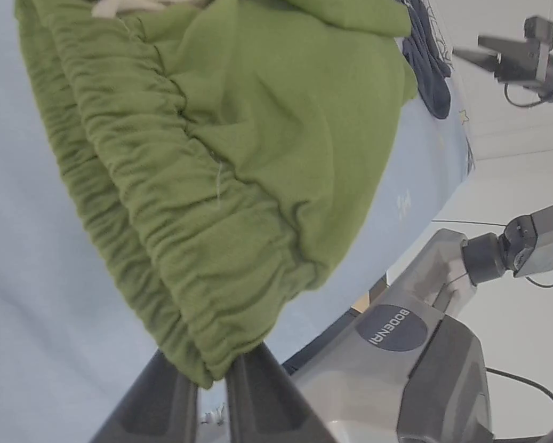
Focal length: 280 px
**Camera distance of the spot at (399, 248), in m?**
0.362 metres

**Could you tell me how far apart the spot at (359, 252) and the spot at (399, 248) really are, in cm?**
11.1 centimetres

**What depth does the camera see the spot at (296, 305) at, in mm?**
213 millimetres

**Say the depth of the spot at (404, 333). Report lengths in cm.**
27.2 centimetres

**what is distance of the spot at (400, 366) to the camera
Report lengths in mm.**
233 millimetres

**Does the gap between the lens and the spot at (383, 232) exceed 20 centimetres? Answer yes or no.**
yes

